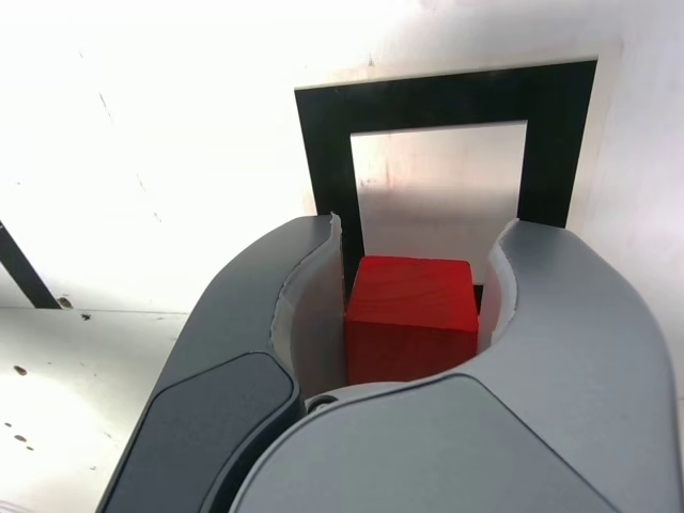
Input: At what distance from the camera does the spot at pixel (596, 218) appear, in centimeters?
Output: Estimated at 15.5 centimeters.
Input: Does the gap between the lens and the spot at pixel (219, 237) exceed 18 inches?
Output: no
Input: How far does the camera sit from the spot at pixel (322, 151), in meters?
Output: Around 0.160 meters.
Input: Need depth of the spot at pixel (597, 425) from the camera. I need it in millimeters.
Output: Roughly 55 millimeters from the viewpoint.
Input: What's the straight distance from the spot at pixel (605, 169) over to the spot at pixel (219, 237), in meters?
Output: The distance is about 0.158 meters.
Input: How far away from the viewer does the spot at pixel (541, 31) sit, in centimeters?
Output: Looks like 12.5 centimeters.
